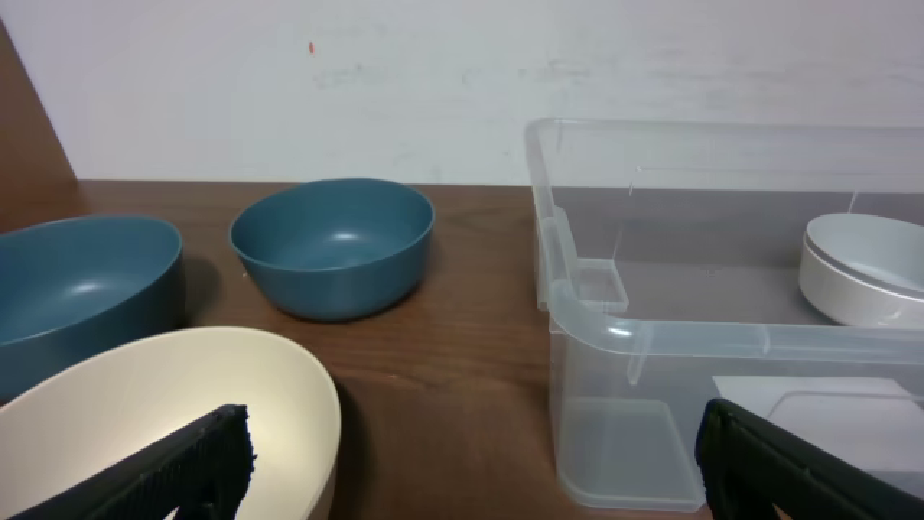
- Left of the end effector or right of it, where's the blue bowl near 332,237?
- I'd say left.
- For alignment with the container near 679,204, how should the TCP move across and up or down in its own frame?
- To line the gripper up with the container near 679,204 in its own frame, it should move 0.187 meters to the right and 0.063 meters down.
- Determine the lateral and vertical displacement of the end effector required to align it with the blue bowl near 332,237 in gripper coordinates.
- The sideways and vertical offset from the gripper's axis to the blue bowl near 332,237 is 0.133 meters to the left and 0.113 meters down.
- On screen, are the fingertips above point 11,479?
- Yes.
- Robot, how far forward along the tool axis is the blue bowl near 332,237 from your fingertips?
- 0.360 meters along the approach axis.
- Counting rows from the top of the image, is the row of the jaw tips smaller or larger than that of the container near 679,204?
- The row number is larger for the jaw tips.
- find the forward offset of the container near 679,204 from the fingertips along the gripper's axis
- Close to 0.318 meters.
